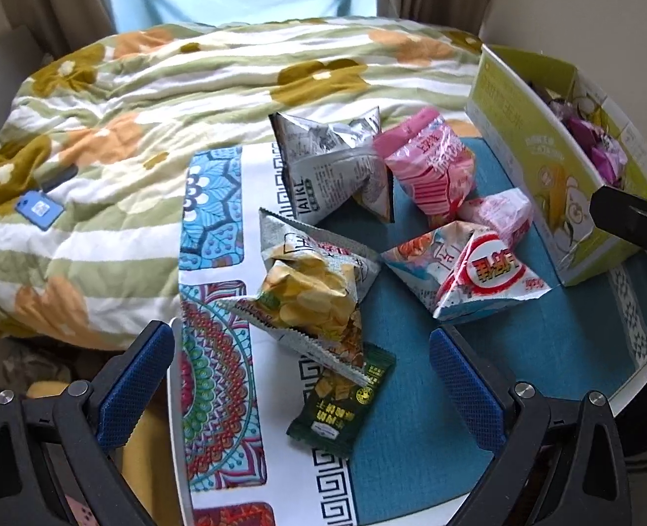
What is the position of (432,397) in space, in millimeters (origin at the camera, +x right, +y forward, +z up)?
(100, 243, -123)

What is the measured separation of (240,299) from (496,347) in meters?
0.247

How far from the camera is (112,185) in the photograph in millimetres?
573

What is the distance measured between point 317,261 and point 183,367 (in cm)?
15.4

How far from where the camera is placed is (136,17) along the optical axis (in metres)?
0.818

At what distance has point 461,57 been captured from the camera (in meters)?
0.840

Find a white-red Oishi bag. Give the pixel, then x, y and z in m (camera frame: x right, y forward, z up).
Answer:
(475, 272), at (0.111, 0.201, -0.008)

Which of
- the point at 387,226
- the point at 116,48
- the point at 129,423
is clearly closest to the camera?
the point at 129,423

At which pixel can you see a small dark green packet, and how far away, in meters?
(342, 403), 0.233 meters

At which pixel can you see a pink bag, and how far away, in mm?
[431, 168], 265 mm

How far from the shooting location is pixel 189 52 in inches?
30.22

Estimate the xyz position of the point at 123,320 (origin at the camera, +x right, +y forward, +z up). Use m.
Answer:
(-0.393, 0.502, -0.122)

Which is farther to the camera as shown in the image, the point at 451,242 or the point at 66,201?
the point at 66,201

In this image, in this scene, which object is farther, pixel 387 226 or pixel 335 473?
pixel 387 226

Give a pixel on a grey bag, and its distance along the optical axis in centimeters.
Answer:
(332, 168), 25.9 centimeters

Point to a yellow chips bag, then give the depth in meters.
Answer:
(308,299), 0.208 meters

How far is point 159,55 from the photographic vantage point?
74.7 centimetres

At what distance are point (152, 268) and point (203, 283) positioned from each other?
0.316 metres

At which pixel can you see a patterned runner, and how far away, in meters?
[214, 380], 0.244 meters

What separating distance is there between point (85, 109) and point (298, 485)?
109.7 cm

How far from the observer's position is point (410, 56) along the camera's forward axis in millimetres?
812

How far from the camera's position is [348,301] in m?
0.211

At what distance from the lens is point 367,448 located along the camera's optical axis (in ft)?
0.733
